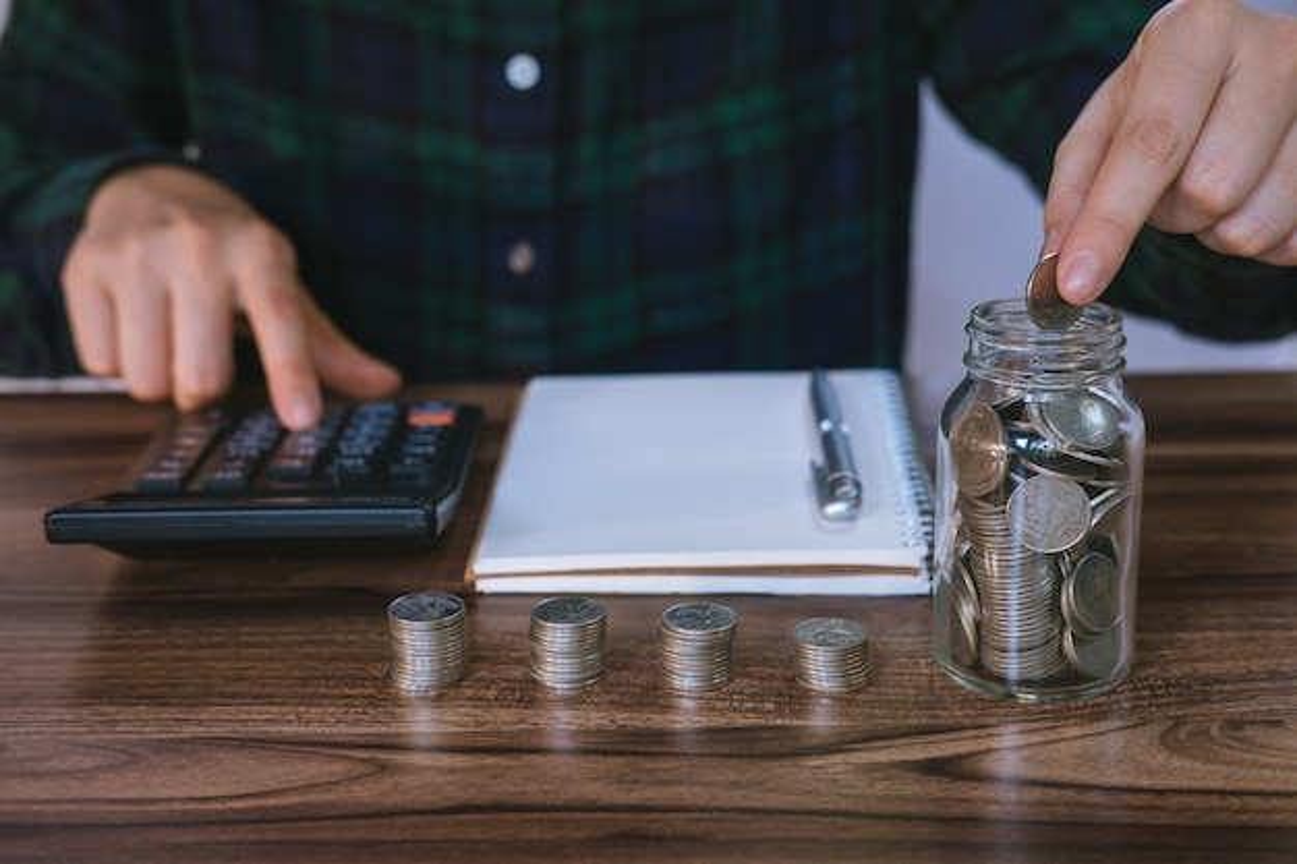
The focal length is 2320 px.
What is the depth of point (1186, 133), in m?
0.704
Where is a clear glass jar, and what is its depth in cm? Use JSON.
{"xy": [1036, 508], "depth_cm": 64.9}
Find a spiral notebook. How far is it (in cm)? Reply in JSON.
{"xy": [703, 490], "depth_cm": 80.0}
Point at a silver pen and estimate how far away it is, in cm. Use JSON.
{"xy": [836, 454], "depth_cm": 79.4}
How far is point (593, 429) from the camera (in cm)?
87.4
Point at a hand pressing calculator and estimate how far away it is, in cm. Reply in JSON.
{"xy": [282, 479], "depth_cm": 78.1}
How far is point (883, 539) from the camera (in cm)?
73.5
